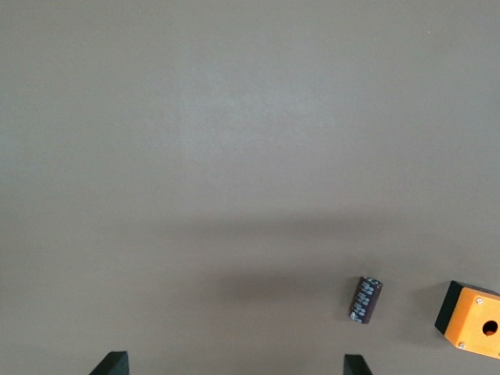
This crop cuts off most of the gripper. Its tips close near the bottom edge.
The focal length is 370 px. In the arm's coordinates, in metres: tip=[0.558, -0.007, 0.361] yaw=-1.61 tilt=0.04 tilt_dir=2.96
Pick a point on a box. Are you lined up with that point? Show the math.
Box: at (481, 322)
Where the gripper would land: (254, 233)
Gap right in the picture ≈ 0.297 m
Gap up in the picture ≈ -0.112 m
Picture right, in the arm's axes = (cos(yaw), sin(yaw)) = (cos(-1.61), sin(-1.61)) = (-0.039, -0.999)
Picture up, in the arm's axes = (-sin(yaw), cos(yaw)) = (0.999, -0.039)
Move = gap right × picture right + gap up × picture up = 0.297 × (-0.039, -0.999) + (-0.112) × (0.999, -0.039) = (-0.123, -0.292) m
New position = tip + move = (0.558, -0.007) + (-0.123, -0.292) = (0.435, -0.299) m
Length of the move = √((-0.123)² + (-0.292)²) = 0.317 m
Lined up (within 0.02 m)? 0.317 ≥ 0.02, so no
